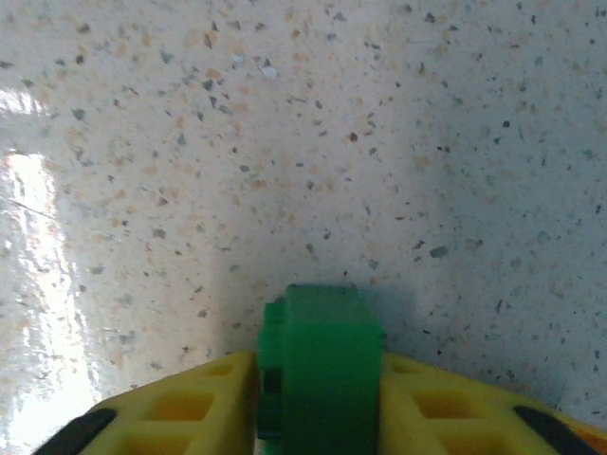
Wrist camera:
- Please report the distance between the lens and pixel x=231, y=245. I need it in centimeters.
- Maybe 10 centimetres.
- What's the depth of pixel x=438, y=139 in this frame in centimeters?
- Somewhere near 10 centimetres.
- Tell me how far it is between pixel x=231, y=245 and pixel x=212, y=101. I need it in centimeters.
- They're about 4 centimetres apart.
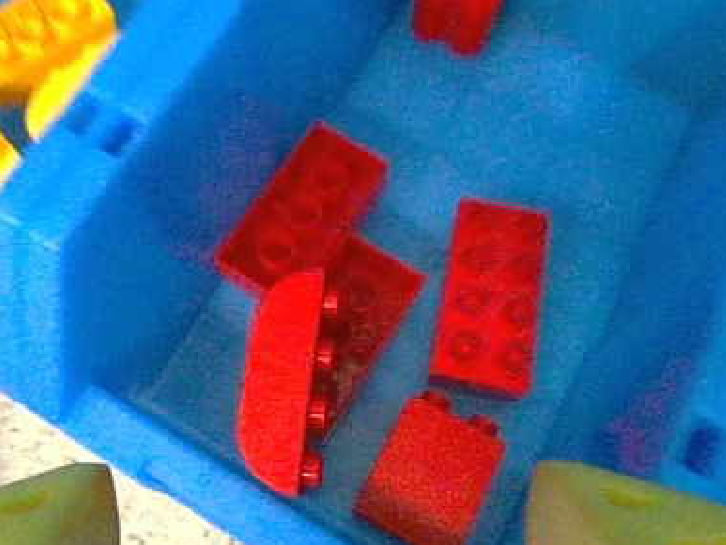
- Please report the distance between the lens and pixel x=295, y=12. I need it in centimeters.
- Maybe 22 centimetres.
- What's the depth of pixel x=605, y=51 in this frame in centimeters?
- Somewhere near 30 centimetres.
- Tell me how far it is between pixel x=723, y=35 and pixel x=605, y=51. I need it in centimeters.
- They're about 5 centimetres apart.
